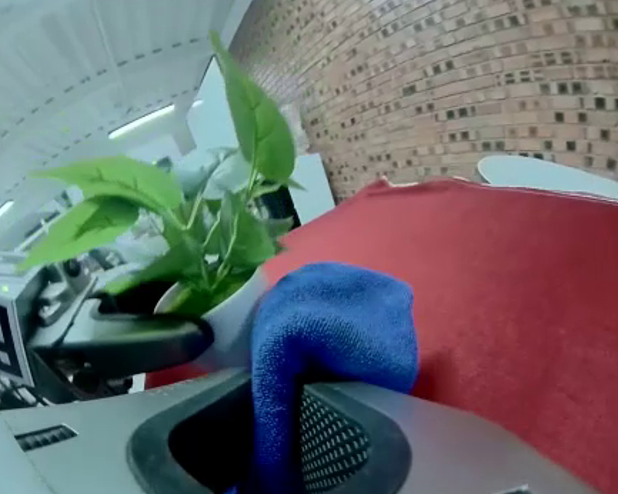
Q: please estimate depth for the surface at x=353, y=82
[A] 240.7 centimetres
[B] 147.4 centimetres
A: [B] 147.4 centimetres
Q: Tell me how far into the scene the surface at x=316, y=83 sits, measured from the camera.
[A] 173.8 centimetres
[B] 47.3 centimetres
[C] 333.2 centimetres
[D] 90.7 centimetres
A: [A] 173.8 centimetres
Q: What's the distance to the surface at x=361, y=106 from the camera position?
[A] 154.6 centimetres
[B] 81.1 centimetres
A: [A] 154.6 centimetres
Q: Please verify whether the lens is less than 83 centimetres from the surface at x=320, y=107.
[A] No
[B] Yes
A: [A] No
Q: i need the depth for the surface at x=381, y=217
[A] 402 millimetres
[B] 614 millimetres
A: [A] 402 millimetres
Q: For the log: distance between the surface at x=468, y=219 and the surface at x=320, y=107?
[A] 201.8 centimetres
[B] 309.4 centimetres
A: [A] 201.8 centimetres
